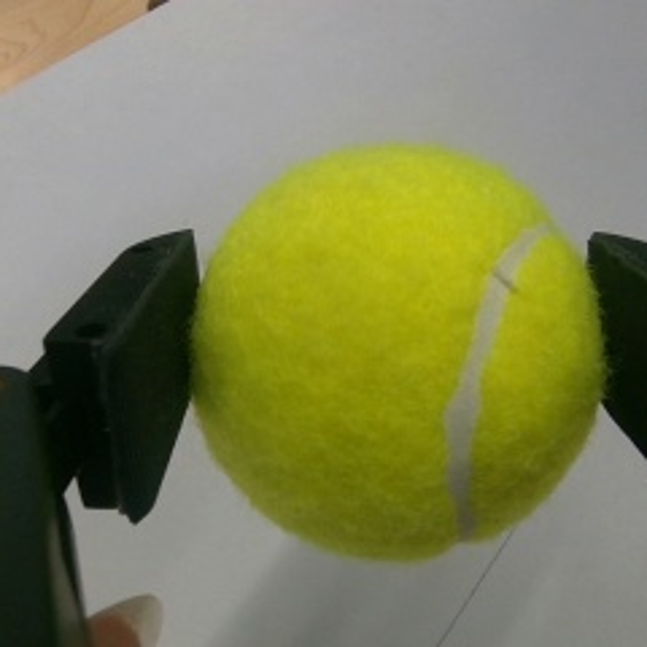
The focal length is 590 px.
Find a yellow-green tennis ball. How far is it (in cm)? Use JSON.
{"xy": [397, 343], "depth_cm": 8.2}
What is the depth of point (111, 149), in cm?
26.7
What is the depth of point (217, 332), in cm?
9.4
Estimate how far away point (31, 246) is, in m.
0.236
